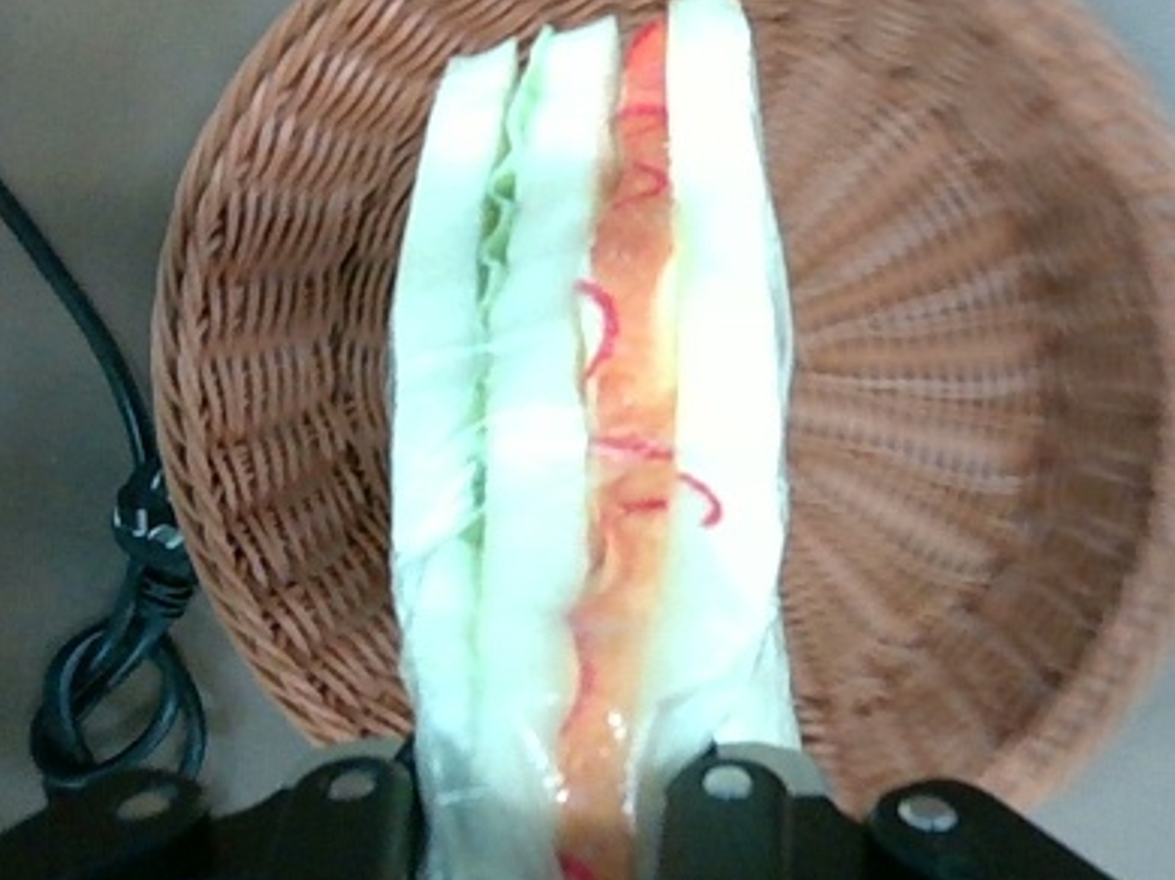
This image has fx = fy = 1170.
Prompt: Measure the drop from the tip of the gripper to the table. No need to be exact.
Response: I'd estimate 206 mm.

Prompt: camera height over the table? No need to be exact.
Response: It's 357 mm up.

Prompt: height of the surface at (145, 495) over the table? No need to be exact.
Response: It's 29 mm up.

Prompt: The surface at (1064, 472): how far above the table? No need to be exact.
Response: It's 25 mm up.

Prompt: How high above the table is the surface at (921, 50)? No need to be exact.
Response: Its height is 29 mm.

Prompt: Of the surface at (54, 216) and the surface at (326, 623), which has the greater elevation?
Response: It's the surface at (326, 623).

